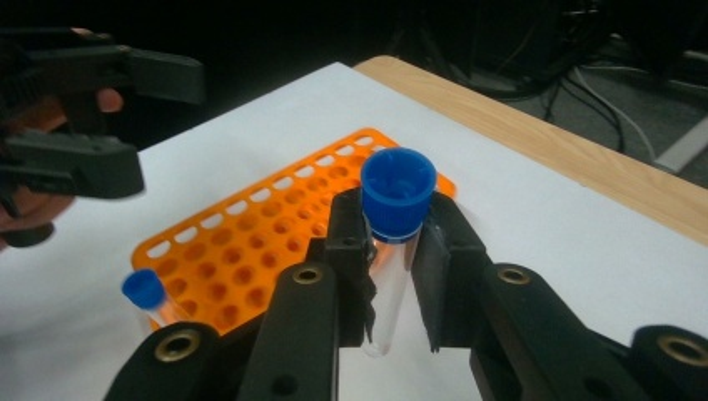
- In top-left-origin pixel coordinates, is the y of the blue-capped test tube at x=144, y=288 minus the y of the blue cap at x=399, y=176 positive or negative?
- Positive.
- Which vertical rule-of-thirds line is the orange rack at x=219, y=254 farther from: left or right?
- Right.
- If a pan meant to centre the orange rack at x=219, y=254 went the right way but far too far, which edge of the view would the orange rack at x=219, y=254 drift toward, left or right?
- Right.
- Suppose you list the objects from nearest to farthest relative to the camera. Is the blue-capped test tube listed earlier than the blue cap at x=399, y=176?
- No.
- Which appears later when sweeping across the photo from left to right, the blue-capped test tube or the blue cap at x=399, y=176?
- The blue cap.
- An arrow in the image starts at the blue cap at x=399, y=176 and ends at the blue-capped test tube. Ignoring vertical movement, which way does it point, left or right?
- Left.
